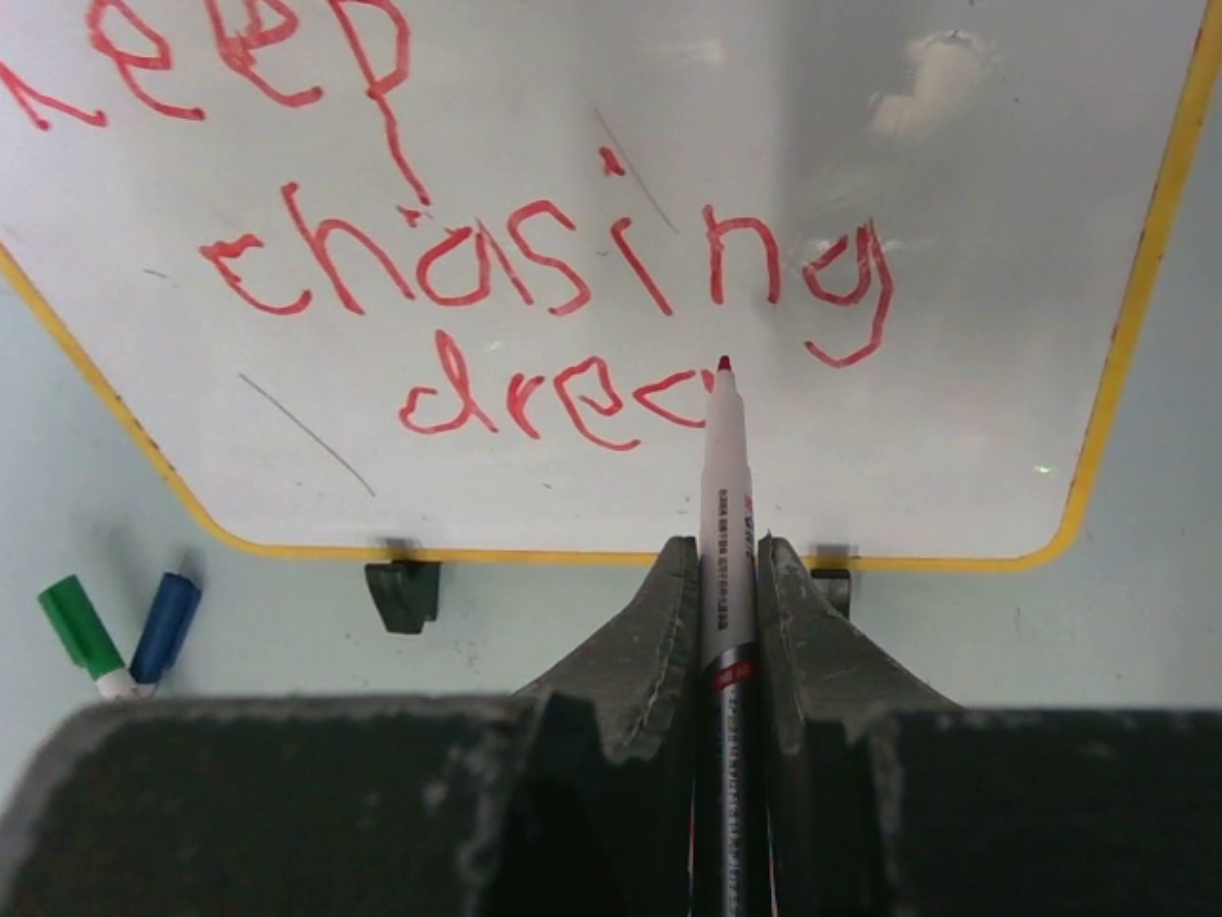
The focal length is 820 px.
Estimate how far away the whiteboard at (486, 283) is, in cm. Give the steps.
True size ≈ 30.1 cm
Edge pixels: (14, 283), (1152, 283)
Apparent size = 1152 − 14 = 1138 px
Depth = focal length × true size / apparent size = 820 × 30.1 / 1138 = 21.7 cm
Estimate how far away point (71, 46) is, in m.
0.18
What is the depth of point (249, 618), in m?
0.32
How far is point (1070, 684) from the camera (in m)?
0.28
